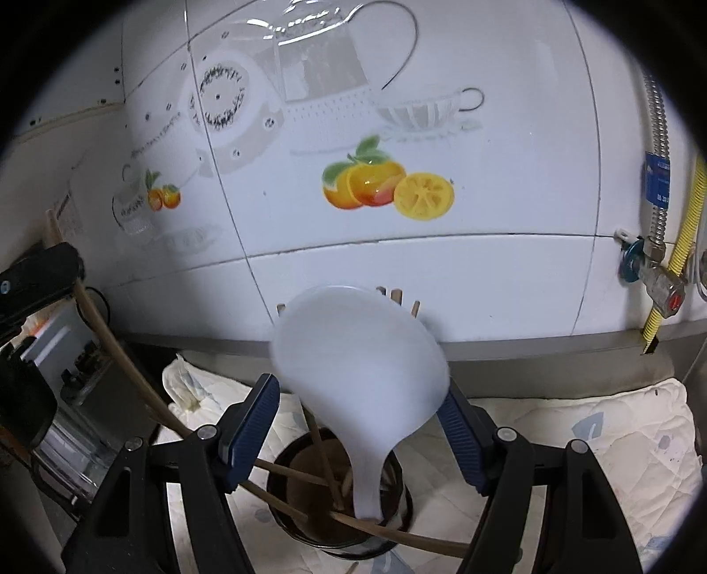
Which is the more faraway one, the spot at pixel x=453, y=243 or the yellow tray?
I can't spot any yellow tray.
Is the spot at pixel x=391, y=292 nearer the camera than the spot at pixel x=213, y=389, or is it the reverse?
The spot at pixel x=391, y=292
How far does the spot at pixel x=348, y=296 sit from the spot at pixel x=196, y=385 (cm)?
Approx. 38.6cm
